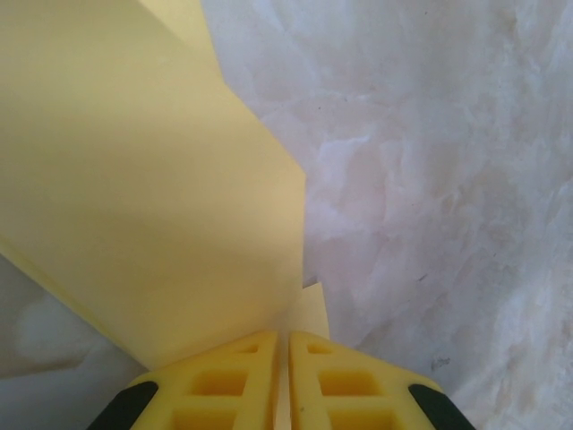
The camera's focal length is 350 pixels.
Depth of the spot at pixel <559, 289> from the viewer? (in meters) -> 0.230 m
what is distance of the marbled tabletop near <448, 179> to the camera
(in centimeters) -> 13.8 cm
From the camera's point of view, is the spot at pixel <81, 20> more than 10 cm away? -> no
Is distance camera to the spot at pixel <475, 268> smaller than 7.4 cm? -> no
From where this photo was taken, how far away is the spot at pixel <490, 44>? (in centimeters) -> 14.7 cm
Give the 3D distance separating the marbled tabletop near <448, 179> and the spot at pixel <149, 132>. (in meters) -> 0.114 m
